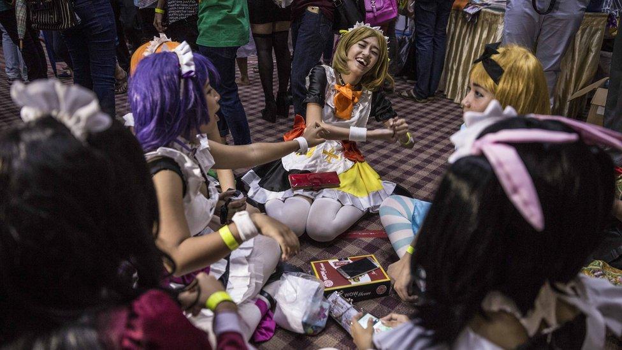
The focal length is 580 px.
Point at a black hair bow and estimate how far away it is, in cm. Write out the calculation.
Location: (491, 62)
Opposite edges: (487, 44), (496, 83)
Size in the image = sqrt((496 - 487)^2 + (83 - 44)^2) = 40 px
Actual size ≈ 12.2 cm
Distance = focal length * actual size / size in the image = 580 * 12.2 / 40 = 176.9 cm
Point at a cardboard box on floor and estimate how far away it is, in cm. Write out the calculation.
Location: (352, 285)
Opposite edges: (313, 271), (390, 287)
Size in the image = sqrt((390 - 313)^2 + (287 - 271)^2) = 79 px
Actual size ≈ 24.9 cm
Distance = focal length * actual size / size in the image = 580 * 24.9 / 79 = 182.8 cm
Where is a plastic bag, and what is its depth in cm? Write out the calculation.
Location: (301, 304)
Opposite edges: (292, 273), (310, 335)
Size in the image = sqrt((310 - 292)^2 + (335 - 273)^2) = 65 px
Actual size ≈ 19.0 cm
Distance = focal length * actual size / size in the image = 580 * 19.0 / 65 = 169.5 cm
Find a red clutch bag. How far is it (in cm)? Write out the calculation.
Location: (314, 180)
Opposite edges: (289, 182), (339, 180)
Size in the image = sqrt((339 - 289)^2 + (182 - 180)^2) = 50 px
Actual size ≈ 18.8 cm
Distance = focal length * actual size / size in the image = 580 * 18.8 / 50 = 218.1 cm
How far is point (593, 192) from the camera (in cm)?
104.6
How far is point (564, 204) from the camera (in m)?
1.033
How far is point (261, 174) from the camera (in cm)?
233.0
